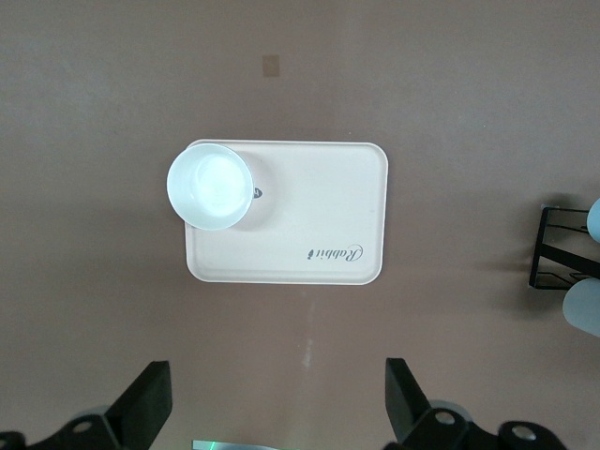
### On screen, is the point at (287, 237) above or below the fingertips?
above

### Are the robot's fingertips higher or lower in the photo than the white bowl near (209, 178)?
lower

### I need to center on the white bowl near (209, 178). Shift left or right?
left

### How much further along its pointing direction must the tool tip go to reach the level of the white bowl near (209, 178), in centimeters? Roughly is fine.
38

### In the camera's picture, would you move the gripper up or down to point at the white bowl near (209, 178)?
up

